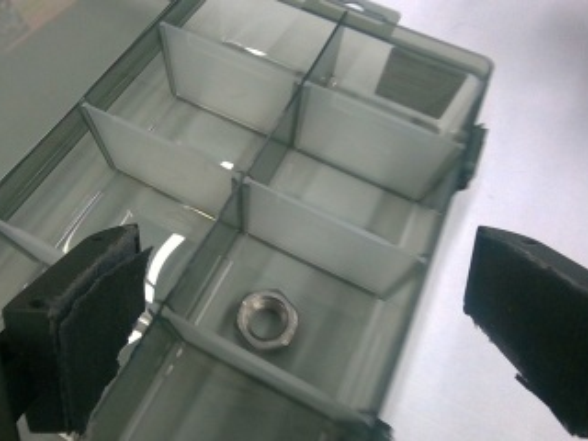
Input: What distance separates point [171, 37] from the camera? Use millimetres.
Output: 160
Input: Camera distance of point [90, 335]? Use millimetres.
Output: 68
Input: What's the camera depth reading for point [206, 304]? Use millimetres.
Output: 152
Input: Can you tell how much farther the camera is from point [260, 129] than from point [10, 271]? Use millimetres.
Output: 42
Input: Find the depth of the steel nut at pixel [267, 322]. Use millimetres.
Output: 150
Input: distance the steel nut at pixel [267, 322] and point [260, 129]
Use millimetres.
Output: 91
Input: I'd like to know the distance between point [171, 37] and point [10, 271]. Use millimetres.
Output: 113
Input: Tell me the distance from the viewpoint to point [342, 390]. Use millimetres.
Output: 145
